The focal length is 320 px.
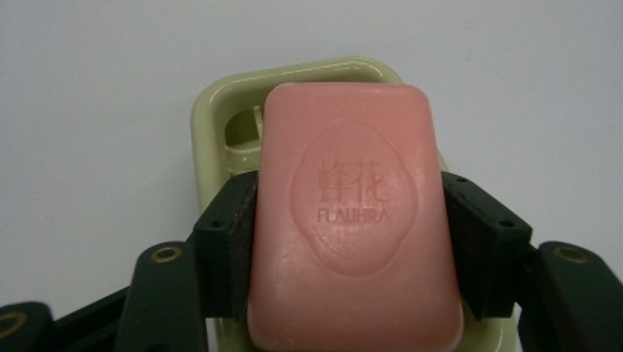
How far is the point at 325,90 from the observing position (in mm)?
93

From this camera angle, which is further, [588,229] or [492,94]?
[492,94]

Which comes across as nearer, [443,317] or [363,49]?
[443,317]

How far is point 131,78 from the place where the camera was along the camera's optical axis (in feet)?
0.541

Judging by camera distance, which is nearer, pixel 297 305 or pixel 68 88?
pixel 297 305

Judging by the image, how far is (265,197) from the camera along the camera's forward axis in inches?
3.26

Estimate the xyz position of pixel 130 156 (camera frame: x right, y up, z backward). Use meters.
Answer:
(-0.083, 0.009, -0.146)

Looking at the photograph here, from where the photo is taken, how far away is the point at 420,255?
7.6 cm

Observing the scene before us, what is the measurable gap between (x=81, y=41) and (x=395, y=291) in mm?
204

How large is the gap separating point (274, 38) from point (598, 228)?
184 millimetres

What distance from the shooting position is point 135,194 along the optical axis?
0.452 ft

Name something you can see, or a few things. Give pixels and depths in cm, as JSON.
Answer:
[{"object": "pink soap bar", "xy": [353, 220], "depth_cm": 7.8}, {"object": "pale green soap dish", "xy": [213, 119], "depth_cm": 12.0}]

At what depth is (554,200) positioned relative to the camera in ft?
0.473

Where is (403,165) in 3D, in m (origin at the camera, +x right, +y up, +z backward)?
(0.024, 0.003, -0.084)

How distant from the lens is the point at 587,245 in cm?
13.6

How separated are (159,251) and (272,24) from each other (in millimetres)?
159

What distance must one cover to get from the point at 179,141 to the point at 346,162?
0.098 meters

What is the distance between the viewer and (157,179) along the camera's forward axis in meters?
0.141
